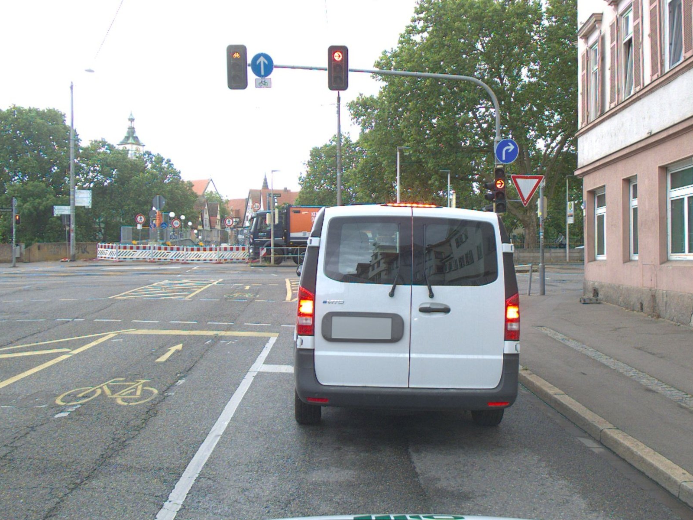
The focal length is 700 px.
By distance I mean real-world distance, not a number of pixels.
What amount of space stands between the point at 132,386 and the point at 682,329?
9.34 m

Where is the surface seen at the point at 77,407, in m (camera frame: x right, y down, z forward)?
(-2.57, 1.34, 6.79)

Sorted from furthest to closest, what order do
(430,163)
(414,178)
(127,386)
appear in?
(414,178), (430,163), (127,386)

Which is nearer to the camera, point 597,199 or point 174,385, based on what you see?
point 174,385

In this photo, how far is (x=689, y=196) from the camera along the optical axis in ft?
42.6

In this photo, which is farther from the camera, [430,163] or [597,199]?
[430,163]

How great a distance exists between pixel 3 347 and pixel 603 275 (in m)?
13.6

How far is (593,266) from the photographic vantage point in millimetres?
18395

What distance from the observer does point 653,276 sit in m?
14.3

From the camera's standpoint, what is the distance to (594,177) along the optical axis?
18.3m

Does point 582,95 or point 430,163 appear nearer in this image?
point 582,95

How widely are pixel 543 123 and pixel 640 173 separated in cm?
3245

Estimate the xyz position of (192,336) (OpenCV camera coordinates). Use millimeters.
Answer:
(-2523, 1191, 11567)

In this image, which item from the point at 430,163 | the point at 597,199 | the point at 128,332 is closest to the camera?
the point at 128,332

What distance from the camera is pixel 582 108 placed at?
19.2m

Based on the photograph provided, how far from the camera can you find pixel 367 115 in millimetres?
44921

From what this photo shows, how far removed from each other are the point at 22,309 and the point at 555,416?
41.9 feet

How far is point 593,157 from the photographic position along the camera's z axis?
1809cm

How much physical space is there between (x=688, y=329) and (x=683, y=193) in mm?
2695

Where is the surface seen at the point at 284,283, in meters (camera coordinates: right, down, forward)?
(-2.19, 0.79, 24.83)

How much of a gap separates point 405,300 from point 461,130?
4596 centimetres

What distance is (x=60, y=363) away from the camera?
9024 mm

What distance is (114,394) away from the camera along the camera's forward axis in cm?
736
